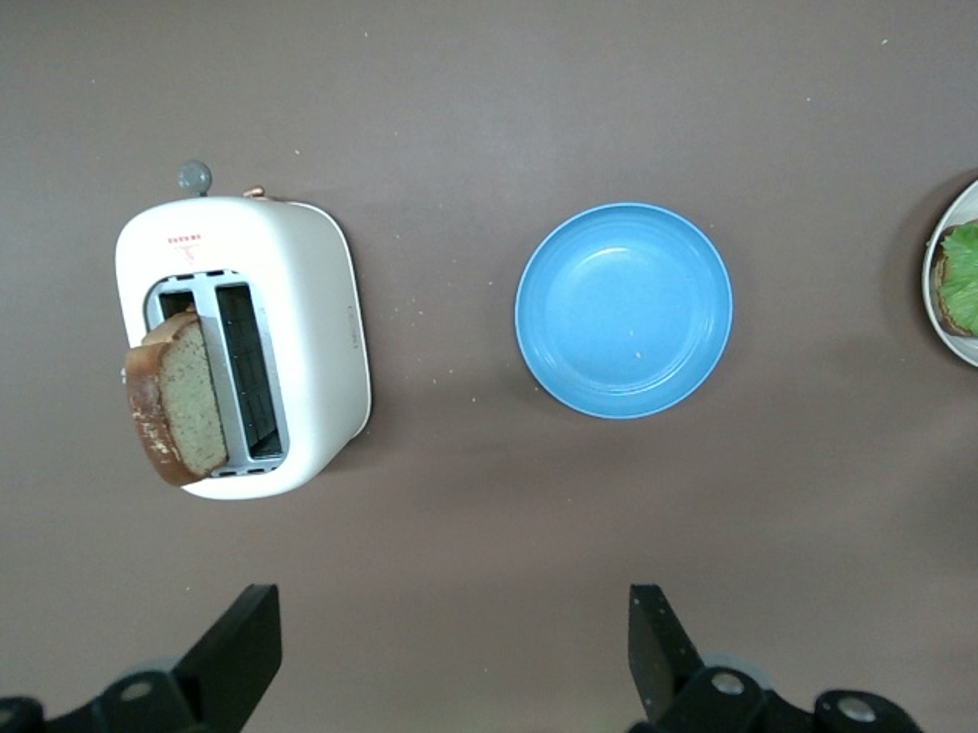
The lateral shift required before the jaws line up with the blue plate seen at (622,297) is 13.0 cm right.
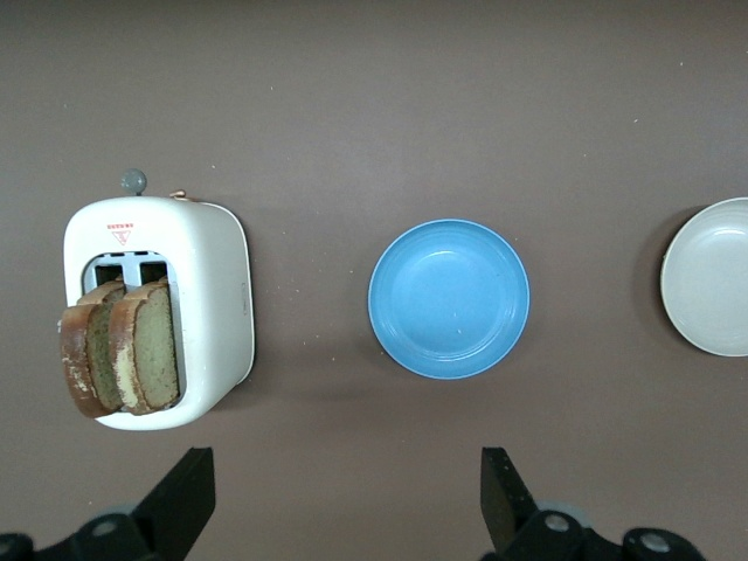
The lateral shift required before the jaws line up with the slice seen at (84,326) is 22.3 cm left.
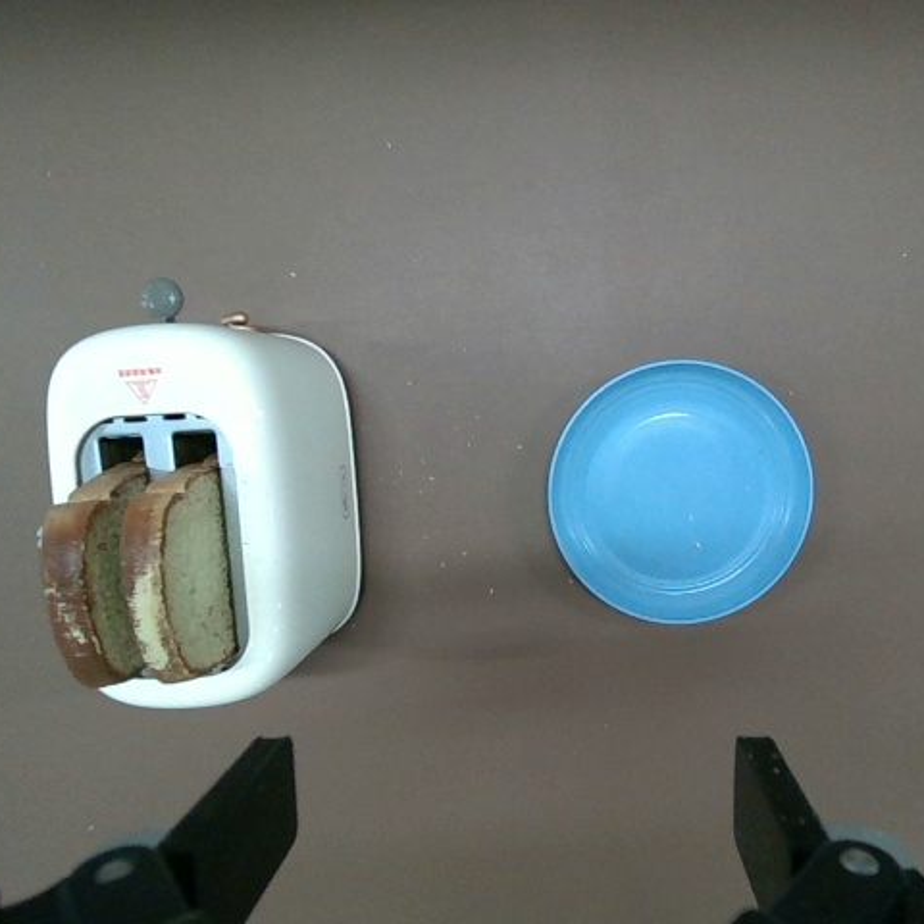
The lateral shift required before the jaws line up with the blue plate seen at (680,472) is 9.8 cm right.
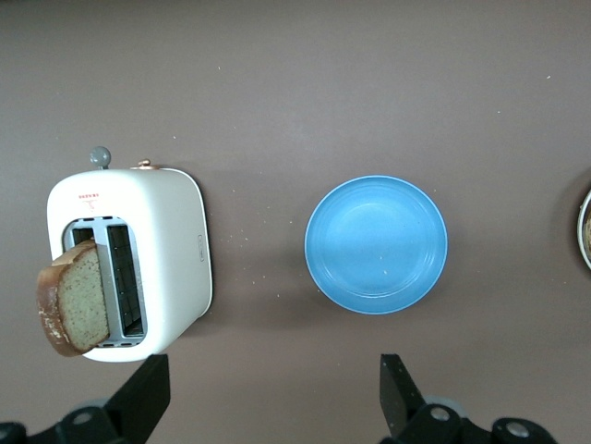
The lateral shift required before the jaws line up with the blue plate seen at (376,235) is 12.2 cm right.
